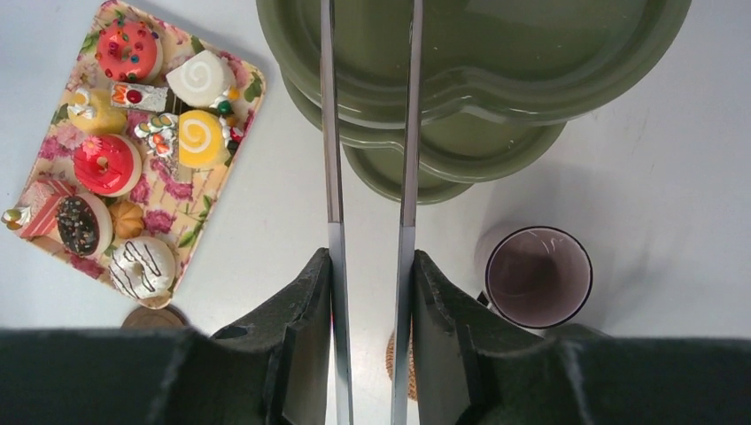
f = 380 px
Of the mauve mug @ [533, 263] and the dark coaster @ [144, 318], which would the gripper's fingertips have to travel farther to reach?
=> dark coaster
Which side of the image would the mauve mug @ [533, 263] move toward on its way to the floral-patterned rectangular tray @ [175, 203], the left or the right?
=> left
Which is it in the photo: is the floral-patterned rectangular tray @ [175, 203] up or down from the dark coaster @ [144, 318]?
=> up
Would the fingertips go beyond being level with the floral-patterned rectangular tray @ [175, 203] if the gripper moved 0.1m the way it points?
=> no
